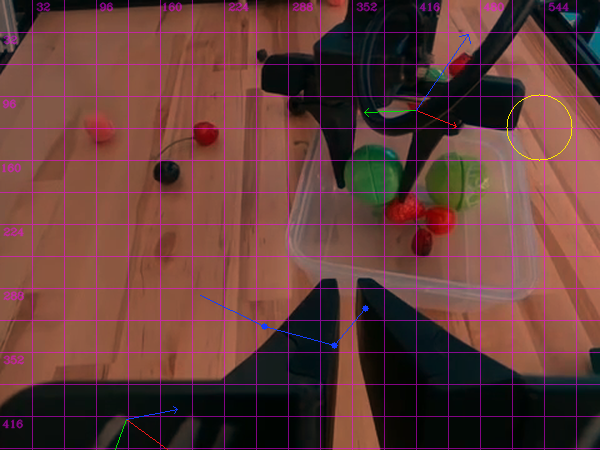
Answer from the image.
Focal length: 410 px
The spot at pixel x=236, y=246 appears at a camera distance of 360 mm.
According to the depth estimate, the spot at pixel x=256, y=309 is 325 mm from the camera.
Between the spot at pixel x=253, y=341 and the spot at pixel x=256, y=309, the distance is 27 mm.
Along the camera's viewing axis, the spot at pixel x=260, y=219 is 377 mm out.
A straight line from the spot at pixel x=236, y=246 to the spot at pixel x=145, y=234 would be 86 mm long.
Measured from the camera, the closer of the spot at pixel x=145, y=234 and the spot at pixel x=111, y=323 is the spot at pixel x=111, y=323.
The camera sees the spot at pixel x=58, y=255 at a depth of 359 mm.
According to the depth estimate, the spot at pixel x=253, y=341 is 310 mm from the camera.
